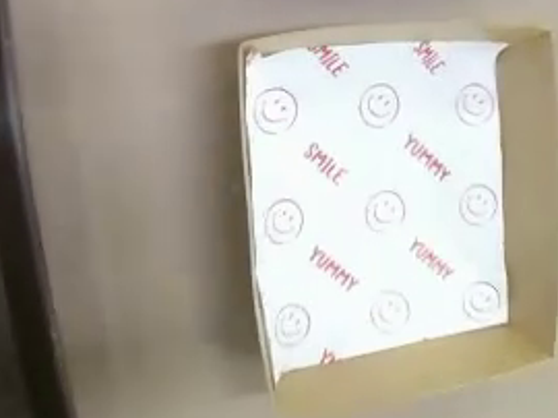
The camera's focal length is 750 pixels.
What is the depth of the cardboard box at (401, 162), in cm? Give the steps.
True size ≈ 15.3 cm
Edges: (394, 26), (415, 398)
Size in the image = √((415 - 394)² + (398 - 26)²) = 373 px
Distance from the camera = focal length × true size / size in the image = 750 × 15.3 / 373 = 30.8 cm
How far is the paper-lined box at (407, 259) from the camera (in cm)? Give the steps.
True size ≈ 15.3 cm
Edges: (393, 26), (416, 398)
Size in the image = √((416 - 393)² + (398 - 26)²) = 373 px
Distance from the camera = focal length × true size / size in the image = 750 × 15.3 / 373 = 30.8 cm
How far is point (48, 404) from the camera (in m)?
0.285
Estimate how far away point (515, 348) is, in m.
0.328
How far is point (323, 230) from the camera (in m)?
0.304
